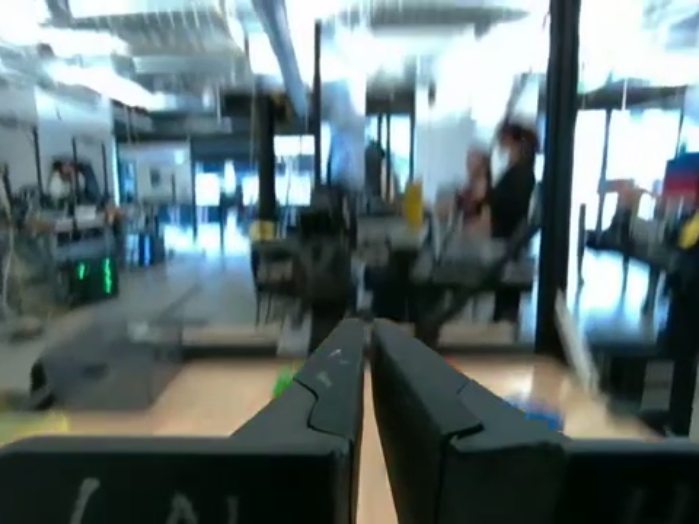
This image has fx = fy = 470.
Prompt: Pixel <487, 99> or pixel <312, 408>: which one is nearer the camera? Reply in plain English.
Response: Of the two, pixel <487, 99> and pixel <312, 408>, the one nearest the camera is pixel <312, 408>.

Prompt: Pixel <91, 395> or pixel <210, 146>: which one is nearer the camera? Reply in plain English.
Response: Of the two, pixel <91, 395> and pixel <210, 146>, the one nearest the camera is pixel <91, 395>.

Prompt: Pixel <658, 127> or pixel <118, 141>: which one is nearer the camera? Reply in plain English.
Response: Of the two, pixel <658, 127> and pixel <118, 141>, the one nearest the camera is pixel <658, 127>.

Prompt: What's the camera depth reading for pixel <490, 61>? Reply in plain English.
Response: Pixel <490, 61> is at a depth of 11.6 feet.

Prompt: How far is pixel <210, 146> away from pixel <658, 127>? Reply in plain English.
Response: Pixel <210, 146> and pixel <658, 127> are 11.6 feet apart.

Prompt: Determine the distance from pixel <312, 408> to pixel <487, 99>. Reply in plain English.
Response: Pixel <487, 99> lies at a distance from pixel <312, 408> of about 12.7 feet.

